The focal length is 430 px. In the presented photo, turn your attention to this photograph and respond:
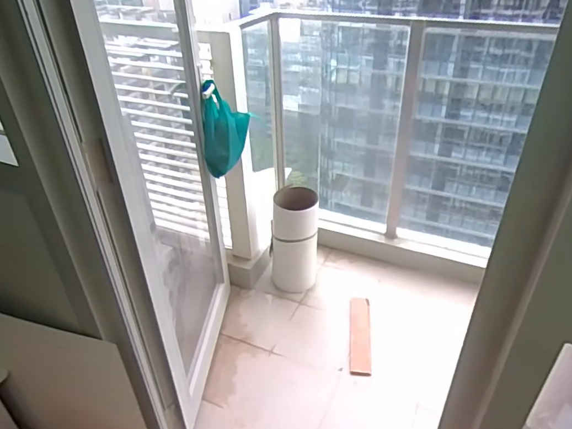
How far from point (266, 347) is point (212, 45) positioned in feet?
3.933

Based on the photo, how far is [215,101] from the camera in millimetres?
1502

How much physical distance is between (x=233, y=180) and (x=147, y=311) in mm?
883

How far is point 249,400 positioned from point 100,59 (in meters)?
1.291

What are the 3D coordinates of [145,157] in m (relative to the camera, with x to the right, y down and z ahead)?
(-0.601, -0.245, 1.855)

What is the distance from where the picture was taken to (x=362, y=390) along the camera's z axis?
160.1cm

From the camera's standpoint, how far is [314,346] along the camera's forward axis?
1784mm

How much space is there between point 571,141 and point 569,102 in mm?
39

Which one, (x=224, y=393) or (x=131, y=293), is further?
(x=224, y=393)

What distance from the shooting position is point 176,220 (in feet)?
6.999

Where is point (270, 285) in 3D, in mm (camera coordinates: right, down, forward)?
(-75, 345, 2104)

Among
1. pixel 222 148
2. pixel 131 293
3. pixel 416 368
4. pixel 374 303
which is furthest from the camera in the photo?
pixel 374 303

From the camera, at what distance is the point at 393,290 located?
2.043m

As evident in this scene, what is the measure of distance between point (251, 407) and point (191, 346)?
1.124 feet

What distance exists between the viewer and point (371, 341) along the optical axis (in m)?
1.787

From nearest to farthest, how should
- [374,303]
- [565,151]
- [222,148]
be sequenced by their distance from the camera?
1. [565,151]
2. [222,148]
3. [374,303]

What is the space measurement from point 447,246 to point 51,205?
1.757 metres

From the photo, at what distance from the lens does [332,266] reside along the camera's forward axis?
2186 millimetres

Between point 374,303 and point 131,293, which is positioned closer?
point 131,293

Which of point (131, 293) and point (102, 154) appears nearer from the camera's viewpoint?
point (102, 154)

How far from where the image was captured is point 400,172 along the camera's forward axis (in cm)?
207.4

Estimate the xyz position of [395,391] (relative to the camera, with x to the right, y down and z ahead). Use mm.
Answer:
(403, 651, 1588)

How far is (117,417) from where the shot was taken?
150.0 cm
